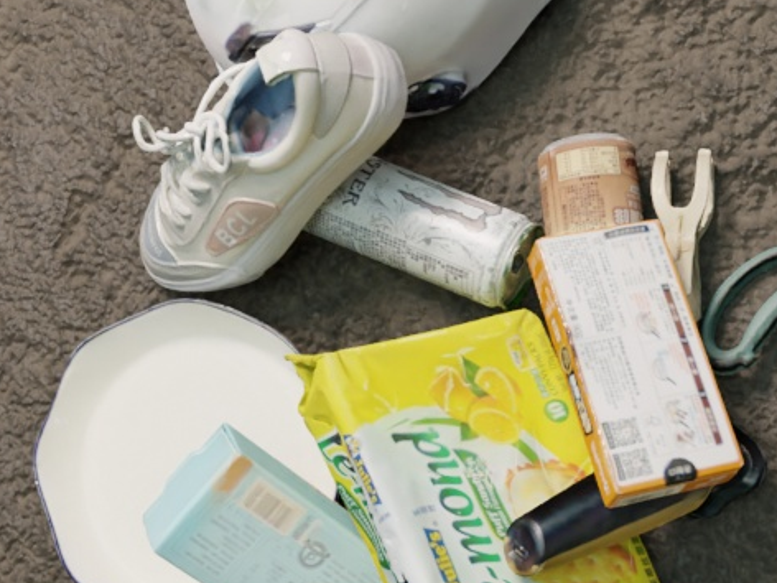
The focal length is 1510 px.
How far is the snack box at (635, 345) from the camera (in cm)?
82.2
